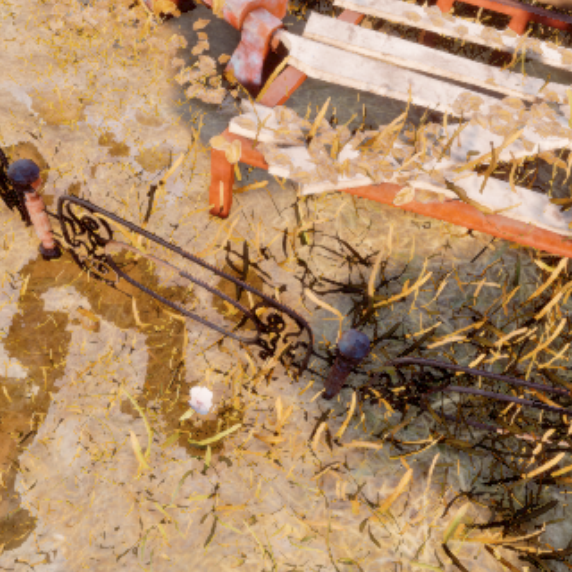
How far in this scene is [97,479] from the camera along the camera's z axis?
2971 mm

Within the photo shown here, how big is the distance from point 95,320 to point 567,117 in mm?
3407

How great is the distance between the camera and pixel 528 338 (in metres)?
3.42

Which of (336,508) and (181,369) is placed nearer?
(336,508)

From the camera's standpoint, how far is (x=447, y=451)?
128 inches

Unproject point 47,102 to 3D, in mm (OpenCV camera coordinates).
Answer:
(-1796, -1390, 4293)

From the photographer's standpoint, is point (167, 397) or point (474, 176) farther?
point (474, 176)

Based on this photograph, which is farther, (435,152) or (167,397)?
(435,152)

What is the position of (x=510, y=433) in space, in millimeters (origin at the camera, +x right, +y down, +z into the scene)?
(1237, 805, 3159)

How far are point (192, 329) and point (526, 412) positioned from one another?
6.89ft

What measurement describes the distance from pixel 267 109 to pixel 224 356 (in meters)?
1.56

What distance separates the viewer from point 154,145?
4363mm

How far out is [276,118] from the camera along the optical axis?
352 centimetres

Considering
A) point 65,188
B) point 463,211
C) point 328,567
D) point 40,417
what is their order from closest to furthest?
point 328,567
point 40,417
point 463,211
point 65,188

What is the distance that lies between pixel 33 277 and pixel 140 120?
157cm

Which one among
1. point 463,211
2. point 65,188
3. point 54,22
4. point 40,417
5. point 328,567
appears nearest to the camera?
point 328,567

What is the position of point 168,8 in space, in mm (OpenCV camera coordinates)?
(-1055, -2524, 5109)

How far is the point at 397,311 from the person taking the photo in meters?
3.72

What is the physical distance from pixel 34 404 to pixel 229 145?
1868 millimetres

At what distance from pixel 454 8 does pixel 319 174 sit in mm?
3183

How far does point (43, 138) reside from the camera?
13.8 ft

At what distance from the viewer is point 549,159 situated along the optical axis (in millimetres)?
4627

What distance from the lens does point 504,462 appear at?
123 inches
